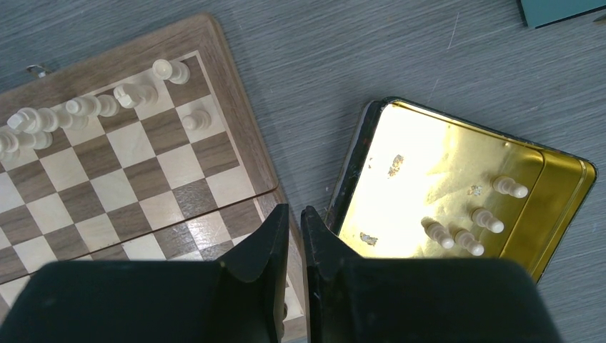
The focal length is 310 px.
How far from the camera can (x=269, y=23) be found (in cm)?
24.9

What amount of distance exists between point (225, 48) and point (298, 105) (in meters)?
0.07

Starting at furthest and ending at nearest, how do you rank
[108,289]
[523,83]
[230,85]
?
[523,83], [230,85], [108,289]

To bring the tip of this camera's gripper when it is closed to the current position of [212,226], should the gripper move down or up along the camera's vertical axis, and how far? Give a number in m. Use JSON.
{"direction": "down", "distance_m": 0.025}

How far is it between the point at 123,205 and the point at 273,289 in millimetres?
223

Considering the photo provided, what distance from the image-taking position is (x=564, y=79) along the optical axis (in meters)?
0.26

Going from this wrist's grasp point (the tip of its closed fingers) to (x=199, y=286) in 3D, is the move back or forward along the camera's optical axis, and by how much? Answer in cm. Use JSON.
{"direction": "back", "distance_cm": 11.4}

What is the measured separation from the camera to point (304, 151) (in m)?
0.27

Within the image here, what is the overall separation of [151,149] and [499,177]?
0.30 metres

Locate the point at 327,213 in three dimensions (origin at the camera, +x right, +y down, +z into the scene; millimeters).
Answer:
(26, 34, 280)

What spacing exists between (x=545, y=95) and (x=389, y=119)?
13.6 cm

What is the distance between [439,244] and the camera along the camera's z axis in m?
0.27

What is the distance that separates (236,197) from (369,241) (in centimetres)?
12.9

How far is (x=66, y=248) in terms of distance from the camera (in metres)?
0.27

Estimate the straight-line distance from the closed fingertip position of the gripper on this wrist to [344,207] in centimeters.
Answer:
9.1

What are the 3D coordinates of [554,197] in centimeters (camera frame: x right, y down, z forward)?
(21.0, 1.8, 25.1)

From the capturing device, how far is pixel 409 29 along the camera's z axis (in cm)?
24.9

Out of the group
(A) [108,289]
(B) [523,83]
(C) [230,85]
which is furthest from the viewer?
(B) [523,83]

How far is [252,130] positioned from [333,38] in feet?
0.33

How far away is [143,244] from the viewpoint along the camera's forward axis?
266 mm

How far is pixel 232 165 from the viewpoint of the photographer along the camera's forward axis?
0.818 feet

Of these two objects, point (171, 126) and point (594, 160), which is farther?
point (594, 160)

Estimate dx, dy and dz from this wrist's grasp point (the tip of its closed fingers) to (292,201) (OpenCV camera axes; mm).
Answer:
(-3, 6, 134)

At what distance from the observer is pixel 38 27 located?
0.819 feet

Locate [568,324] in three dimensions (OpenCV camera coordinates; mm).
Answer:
(275, 152, 313)

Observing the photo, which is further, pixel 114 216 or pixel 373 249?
pixel 373 249
